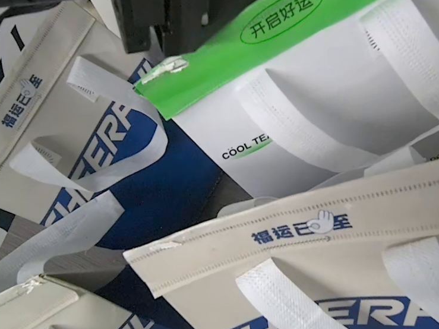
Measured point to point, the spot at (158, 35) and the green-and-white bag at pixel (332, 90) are 102 mm apart.
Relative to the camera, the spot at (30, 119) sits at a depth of 394 mm.
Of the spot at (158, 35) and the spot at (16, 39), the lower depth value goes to the spot at (158, 35).
